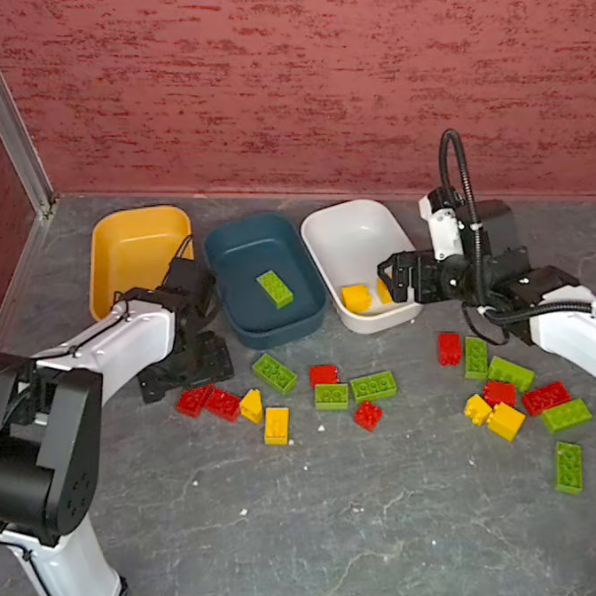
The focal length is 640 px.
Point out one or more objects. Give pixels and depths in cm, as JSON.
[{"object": "green brick near left base", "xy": [281, 296], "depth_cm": 107.3}, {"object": "green brick", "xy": [381, 385], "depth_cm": 96.5}, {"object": "yellow upright brick", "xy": [277, 420], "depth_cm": 94.0}, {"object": "green tilted brick", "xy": [267, 366], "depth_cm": 98.5}, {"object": "red brick left cluster", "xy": [223, 406], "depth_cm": 94.6}, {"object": "yellow brick", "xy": [356, 298], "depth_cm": 105.6}]
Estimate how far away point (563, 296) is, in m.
0.645
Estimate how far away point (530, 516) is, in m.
0.867
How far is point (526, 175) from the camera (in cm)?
123.9
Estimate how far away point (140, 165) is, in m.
1.227
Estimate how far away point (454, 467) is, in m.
0.907
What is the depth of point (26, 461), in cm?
48.9
